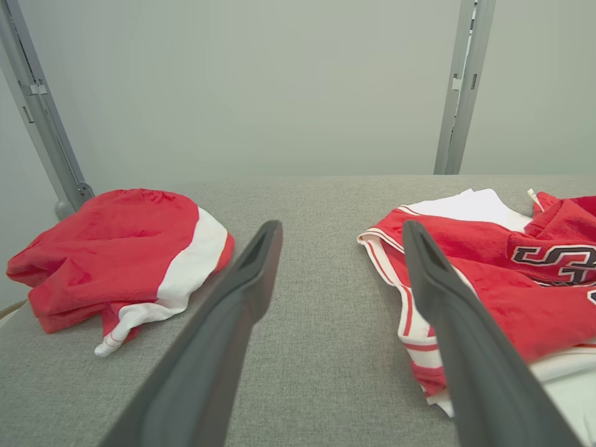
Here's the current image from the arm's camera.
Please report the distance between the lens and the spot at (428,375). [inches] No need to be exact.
7 in

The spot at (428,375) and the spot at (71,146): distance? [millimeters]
977 mm

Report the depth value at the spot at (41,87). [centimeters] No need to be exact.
73 cm

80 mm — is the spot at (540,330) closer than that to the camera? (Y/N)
N

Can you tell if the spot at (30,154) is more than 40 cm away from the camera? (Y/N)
Y

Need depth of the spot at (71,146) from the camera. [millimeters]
825 mm

